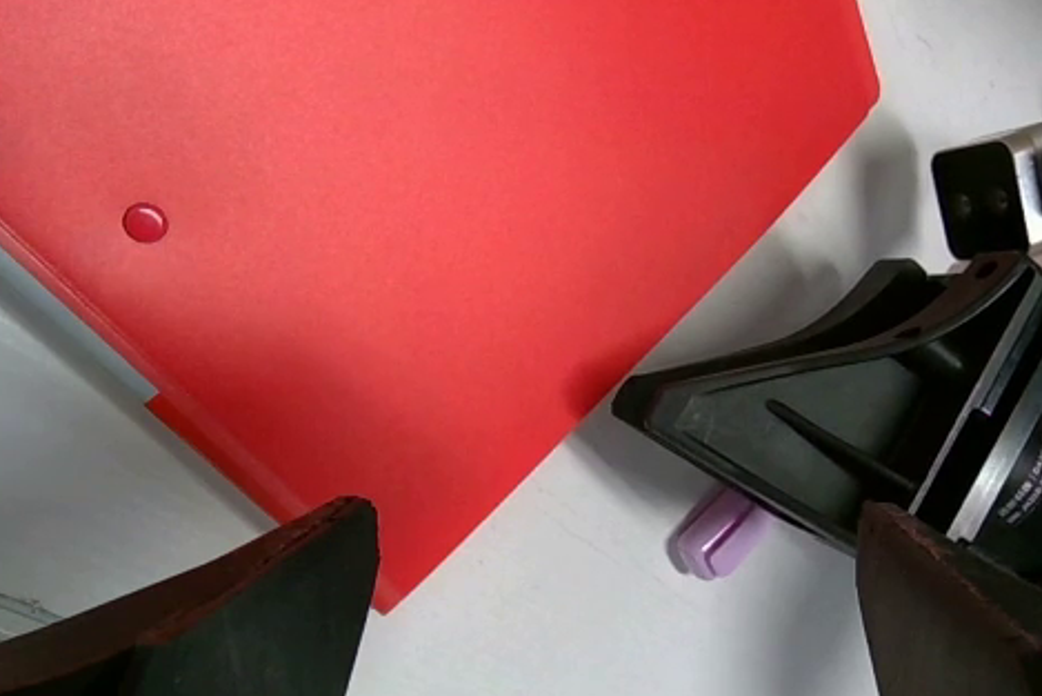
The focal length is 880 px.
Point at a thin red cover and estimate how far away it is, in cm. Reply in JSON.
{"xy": [454, 134], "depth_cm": 21.4}
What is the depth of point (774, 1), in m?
0.269
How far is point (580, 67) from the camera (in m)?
0.232
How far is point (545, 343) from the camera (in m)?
0.248
